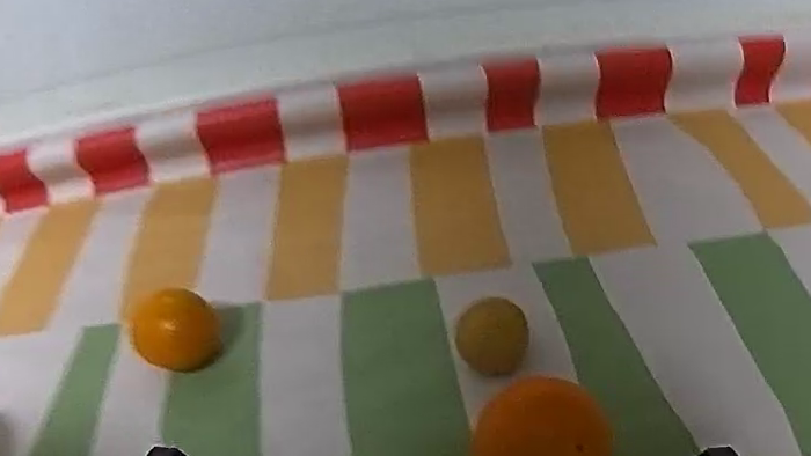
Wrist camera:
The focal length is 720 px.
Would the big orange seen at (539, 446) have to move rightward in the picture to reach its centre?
No
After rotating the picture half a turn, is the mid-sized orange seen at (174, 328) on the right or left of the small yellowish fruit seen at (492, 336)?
Right
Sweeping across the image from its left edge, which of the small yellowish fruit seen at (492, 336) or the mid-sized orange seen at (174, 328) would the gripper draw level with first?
The mid-sized orange
